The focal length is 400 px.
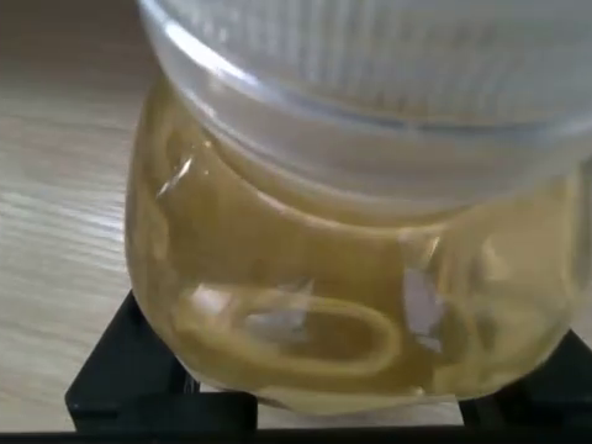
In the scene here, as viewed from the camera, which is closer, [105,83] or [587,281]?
[587,281]

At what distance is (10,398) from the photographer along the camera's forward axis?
0.177 meters

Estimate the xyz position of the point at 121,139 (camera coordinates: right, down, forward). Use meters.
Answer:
(-0.103, -0.049, 0.233)

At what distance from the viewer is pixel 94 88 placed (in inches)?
9.81

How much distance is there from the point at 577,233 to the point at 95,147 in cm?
25.8

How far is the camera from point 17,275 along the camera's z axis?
200 mm

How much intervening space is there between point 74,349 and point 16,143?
13.4cm

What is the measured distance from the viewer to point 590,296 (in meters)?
0.192

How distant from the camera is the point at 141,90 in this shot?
24.7 centimetres

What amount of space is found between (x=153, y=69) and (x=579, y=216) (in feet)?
0.828

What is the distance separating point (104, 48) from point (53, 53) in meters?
0.035

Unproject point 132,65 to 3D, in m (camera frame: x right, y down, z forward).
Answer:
(-0.107, -0.102, 0.256)

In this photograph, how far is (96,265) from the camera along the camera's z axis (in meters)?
0.202

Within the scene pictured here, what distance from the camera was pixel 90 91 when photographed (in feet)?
0.813

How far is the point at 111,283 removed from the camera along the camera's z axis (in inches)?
7.79

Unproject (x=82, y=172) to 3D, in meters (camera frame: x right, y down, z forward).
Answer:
(-0.123, -0.029, 0.224)

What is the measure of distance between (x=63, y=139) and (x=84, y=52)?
0.071m

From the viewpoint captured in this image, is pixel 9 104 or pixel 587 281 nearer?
pixel 587 281

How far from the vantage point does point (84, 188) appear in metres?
0.220

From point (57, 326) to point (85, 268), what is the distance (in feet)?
0.100
